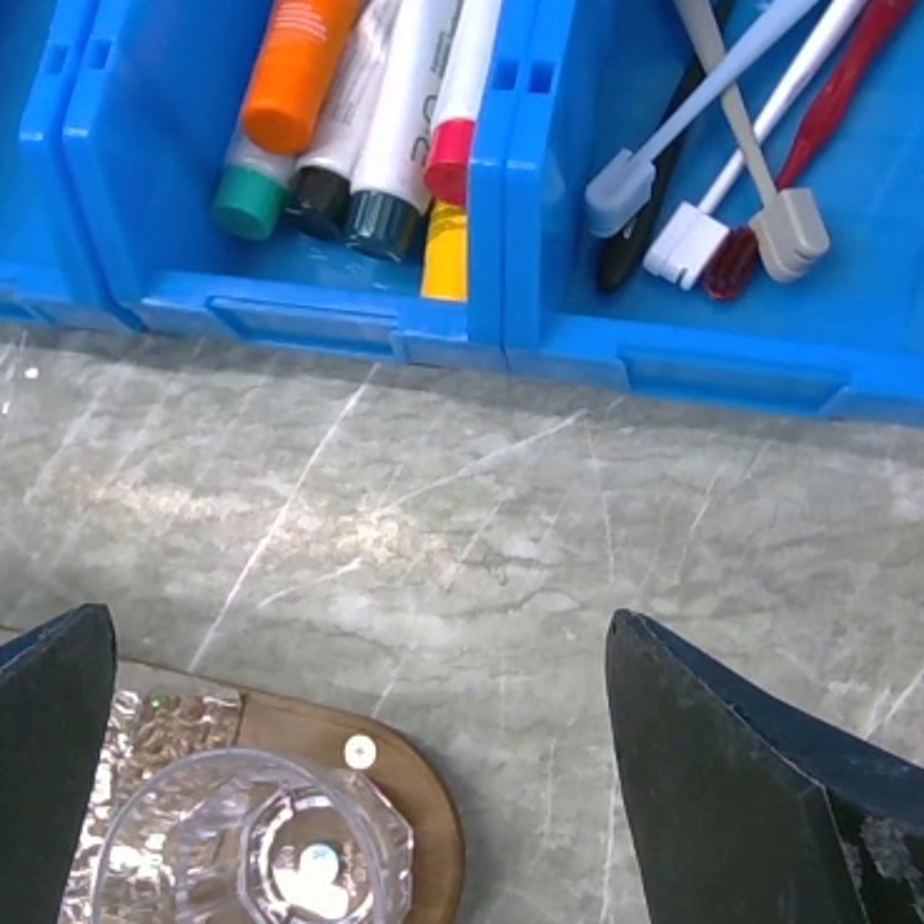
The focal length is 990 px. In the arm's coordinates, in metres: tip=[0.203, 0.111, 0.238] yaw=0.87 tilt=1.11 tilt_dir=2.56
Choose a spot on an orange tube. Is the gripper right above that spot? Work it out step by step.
Orange tube: pixel (316, 28)
Going straight down, the gripper lands at: (527, 689)
Offset right in the picture ≈ -0.070 m
Offset up in the picture ≈ 0.257 m
Picture right, in the arm's axes = (cos(yaw), sin(yaw)) = (cos(0.87), sin(0.87)) = (0.645, 0.764)
Picture up, in the arm's axes = (-sin(yaw), cos(yaw)) = (-0.764, 0.645)
Move = offset right * picture right + offset up * picture up = -0.070 * (0.645, 0.764) + 0.257 * (-0.764, 0.645) = (-0.241, 0.112) m
New position = tip + move = (0.203, 0.111) + (-0.241, 0.112) = (-0.038, 0.223) m
Distance to move = sqrt((-0.241)^2 + 0.112^2) = 0.266 m
Lined up (within 0.02 m)? 0.266 >= 0.02, so no
